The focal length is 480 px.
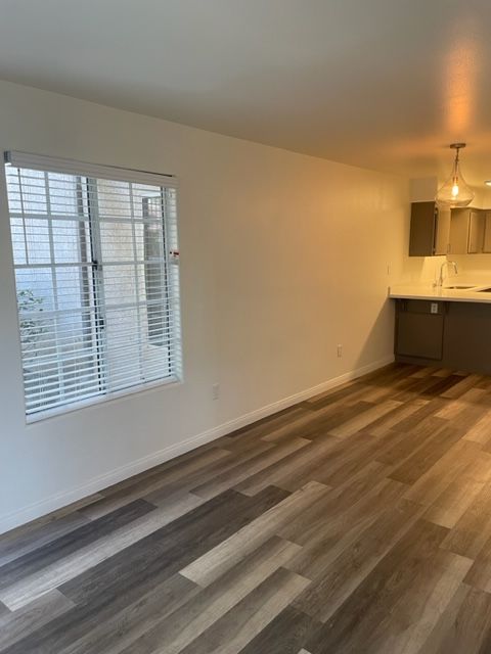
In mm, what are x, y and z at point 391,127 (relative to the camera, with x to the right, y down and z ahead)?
(1016, -1394, 3350)

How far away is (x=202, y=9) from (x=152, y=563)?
2.35m

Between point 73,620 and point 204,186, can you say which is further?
point 204,186

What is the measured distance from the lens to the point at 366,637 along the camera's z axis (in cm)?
184

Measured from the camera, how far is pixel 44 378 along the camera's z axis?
8.96 ft

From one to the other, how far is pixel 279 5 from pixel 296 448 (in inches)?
111

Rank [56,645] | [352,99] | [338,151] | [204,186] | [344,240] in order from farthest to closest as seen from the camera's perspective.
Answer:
[344,240], [338,151], [204,186], [352,99], [56,645]

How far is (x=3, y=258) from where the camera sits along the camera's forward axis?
2461 millimetres

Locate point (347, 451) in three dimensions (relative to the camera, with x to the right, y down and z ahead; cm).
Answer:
(75, 91, 353)

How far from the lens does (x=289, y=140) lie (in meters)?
3.76

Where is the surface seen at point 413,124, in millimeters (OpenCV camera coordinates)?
(1141, -1377, 3260)

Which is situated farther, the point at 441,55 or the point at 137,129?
the point at 137,129

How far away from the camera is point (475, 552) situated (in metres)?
2.35

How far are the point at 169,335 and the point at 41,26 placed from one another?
2.01m

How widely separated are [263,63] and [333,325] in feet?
10.6

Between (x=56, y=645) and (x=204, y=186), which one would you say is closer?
(x=56, y=645)

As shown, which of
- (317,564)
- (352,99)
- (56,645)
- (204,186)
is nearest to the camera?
(56,645)

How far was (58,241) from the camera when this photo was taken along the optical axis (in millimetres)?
2723

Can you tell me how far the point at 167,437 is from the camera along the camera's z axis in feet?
11.2

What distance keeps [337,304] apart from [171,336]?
7.41ft

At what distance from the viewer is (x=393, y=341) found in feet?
20.5

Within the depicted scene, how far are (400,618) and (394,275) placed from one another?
15.4 ft

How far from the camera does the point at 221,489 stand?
9.79ft
